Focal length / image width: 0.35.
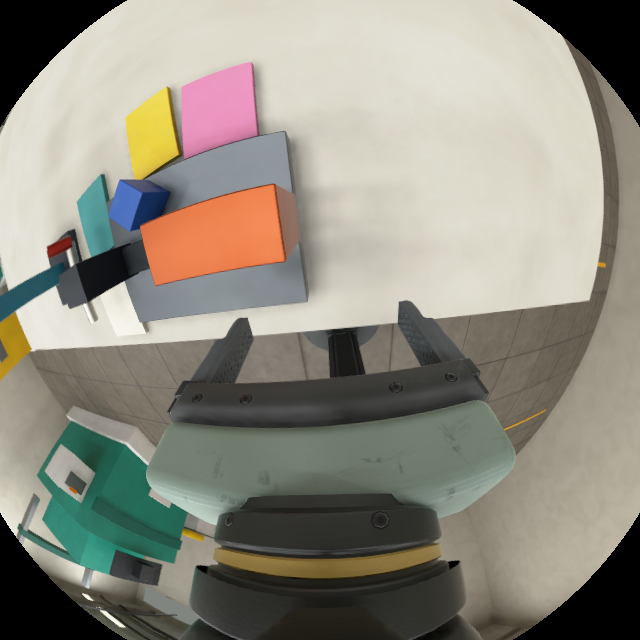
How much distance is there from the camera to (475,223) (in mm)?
312

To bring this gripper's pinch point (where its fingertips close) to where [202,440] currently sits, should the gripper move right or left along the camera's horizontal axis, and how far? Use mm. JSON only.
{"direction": "left", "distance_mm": 38}

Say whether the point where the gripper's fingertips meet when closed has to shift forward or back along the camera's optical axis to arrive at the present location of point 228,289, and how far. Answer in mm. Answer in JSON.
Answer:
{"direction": "forward", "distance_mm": 171}

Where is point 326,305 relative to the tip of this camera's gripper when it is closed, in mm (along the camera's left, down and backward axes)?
(-9, -26, -228)

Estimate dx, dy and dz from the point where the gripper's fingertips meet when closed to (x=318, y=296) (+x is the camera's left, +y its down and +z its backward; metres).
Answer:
(0.005, -0.041, -0.220)

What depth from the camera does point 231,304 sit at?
0.347 metres

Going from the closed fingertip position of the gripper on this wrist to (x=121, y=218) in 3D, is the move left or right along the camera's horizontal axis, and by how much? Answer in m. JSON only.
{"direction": "left", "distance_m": 0.282}

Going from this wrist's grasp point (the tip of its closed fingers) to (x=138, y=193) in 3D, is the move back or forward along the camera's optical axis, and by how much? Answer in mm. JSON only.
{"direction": "forward", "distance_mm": 30}

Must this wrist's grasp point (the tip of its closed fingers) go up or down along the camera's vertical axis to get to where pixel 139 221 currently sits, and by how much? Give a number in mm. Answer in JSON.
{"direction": "up", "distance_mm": 141}

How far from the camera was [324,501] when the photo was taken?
0.035 m

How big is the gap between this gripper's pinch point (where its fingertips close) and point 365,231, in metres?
0.229

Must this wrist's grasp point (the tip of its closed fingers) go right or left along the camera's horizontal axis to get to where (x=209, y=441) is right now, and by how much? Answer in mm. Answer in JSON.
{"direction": "left", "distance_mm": 35}

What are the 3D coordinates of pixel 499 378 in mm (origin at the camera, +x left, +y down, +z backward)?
(-1756, 572, -1662)

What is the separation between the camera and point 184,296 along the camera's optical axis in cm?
34.0

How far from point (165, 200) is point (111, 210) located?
9.0 centimetres

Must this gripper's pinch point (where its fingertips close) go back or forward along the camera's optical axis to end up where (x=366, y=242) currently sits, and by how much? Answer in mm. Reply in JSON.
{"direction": "forward", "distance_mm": 176}

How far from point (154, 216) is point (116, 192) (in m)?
0.078

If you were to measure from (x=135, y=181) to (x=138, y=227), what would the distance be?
74 millimetres

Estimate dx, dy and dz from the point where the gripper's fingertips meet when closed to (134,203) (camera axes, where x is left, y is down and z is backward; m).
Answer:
(0.250, -0.156, -0.036)

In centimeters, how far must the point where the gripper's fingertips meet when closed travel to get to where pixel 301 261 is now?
17.6
